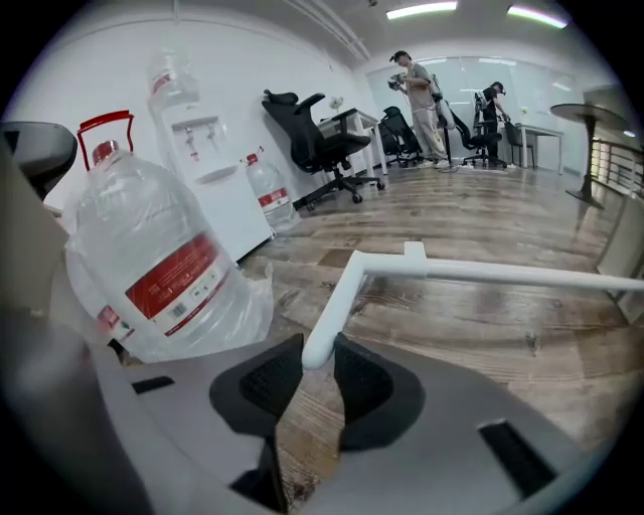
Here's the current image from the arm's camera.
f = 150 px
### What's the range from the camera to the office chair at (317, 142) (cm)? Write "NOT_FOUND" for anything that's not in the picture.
The office chair at (317, 142) sits about 86.0 cm away.

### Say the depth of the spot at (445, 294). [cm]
Its depth is about 25.3 cm.

